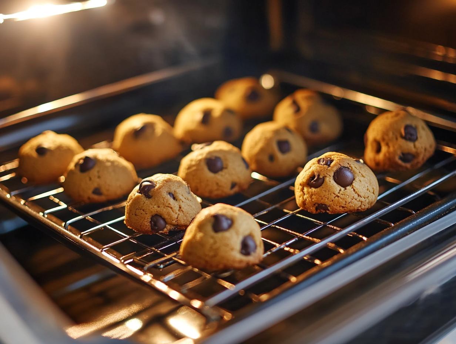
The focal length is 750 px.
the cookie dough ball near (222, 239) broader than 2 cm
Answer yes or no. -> yes
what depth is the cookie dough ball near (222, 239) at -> ~47.0 cm
